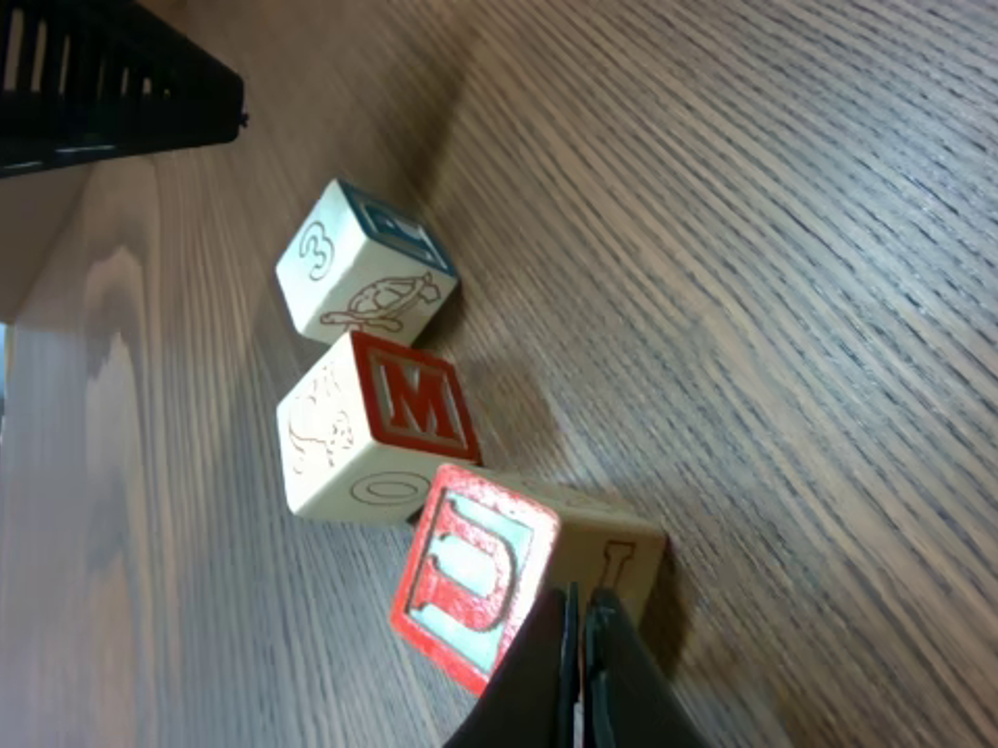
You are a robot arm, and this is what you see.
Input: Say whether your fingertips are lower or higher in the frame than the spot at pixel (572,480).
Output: lower
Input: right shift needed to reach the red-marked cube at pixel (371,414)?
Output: no
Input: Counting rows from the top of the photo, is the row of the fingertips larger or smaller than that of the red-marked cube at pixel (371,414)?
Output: larger
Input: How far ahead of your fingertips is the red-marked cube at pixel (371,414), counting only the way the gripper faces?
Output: 46 millimetres
